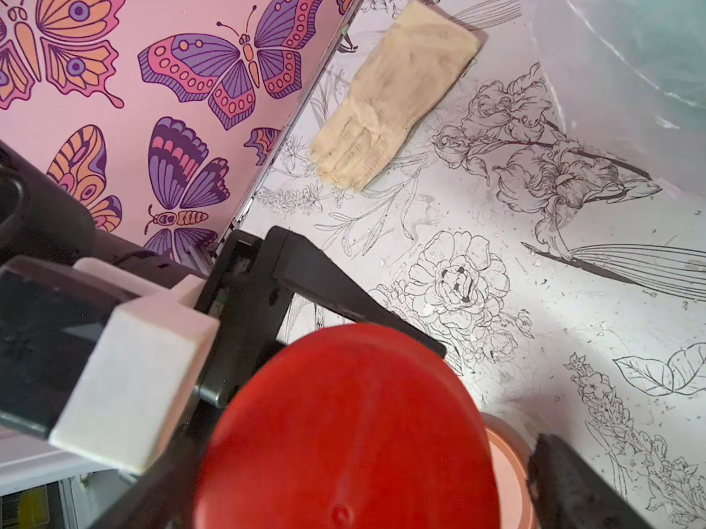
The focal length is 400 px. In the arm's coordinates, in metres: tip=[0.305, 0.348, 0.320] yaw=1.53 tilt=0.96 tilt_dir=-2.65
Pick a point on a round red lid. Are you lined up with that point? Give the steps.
Round red lid: at (348, 489)
Going straight down, the gripper lands at: (367, 462)
Gap right in the picture ≈ 0.005 m, ignoring height (the point only appears left of the landing spot because of the viewpoint)
Gap up in the picture ≈ -0.003 m
Picture right, in the arm's axes = (cos(yaw), sin(yaw)) = (cos(1.53), sin(1.53)) = (0.041, 0.999)
Picture up, in the arm's axes = (-sin(yaw), cos(yaw)) = (-0.999, 0.041)
Move = gap right × picture right + gap up × picture up = 0.005 × (0.041, 0.999) + (-0.003) × (-0.999, 0.041) = (0.003, 0.005) m
Goal = tip + move = (0.305, 0.348) + (0.003, 0.005) = (0.308, 0.353) m
Distance to move = √(0.003² + 0.005²) = 0.006 m
Lined up (within 0.02 m)? 0.006 < 0.02, so yes
